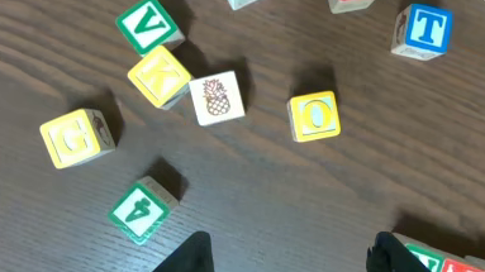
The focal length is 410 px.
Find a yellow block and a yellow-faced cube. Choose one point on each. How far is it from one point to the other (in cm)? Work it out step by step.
Yellow block: pixel (160, 76), depth ~ 26.4 cm
Yellow-faced cube: pixel (312, 109), depth ~ 27.2 cm
Gap across the image ~ 10.0 cm
Depth gap = 27.2 - 26.4 = 0.8 cm
Distance = sqrt(gap across the image**2 + depth gap**2) = sqrt(10.0**2 + 0.8**2) = 10.0 cm
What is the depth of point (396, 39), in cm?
29.7
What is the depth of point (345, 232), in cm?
30.0
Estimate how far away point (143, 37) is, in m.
0.27
